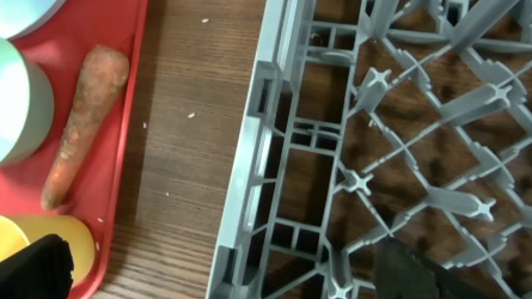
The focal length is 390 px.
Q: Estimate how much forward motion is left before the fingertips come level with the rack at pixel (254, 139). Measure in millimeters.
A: 100 millimeters
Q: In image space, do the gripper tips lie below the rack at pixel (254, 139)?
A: yes
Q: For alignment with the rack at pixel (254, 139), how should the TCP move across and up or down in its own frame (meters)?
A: 0.017 meters right, 0.022 meters down
